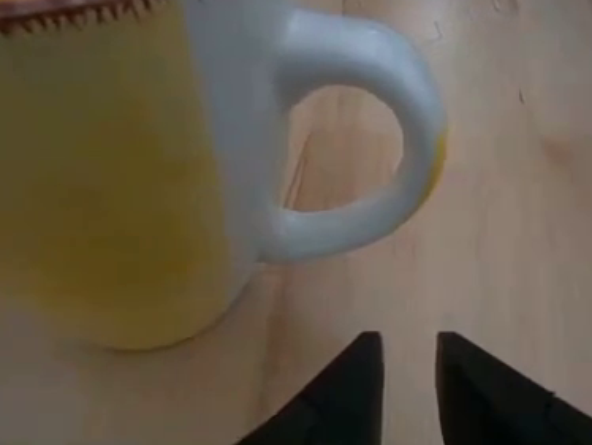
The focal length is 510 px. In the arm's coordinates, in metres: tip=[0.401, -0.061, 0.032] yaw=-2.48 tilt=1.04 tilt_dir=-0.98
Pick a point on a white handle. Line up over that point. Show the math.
White handle: pixel (368, 141)
Where the gripper would land: (391, 436)
Gap right in the picture ≈ -0.007 m
Gap up in the picture ≈ 0.117 m
Picture right, in the arm's axes = (cos(yaw), sin(yaw)) = (cos(-2.48), sin(-2.48)) = (-0.789, -0.614)
Picture up, in the arm's axes = (-sin(yaw), cos(yaw)) = (0.614, -0.789)
Move = gap right × picture right + gap up × picture up = -0.007 × (-0.789, -0.614) + 0.117 × (0.614, -0.789) = (0.077, -0.088) m
New position = tip + move = (0.401, -0.061) + (0.077, -0.088) = (0.478, -0.149) m
Distance to move = √(0.077² + (-0.088)²) = 0.117 m
Lined up before moving (within 0.02 m)? 0.117 ≥ 0.02, so no
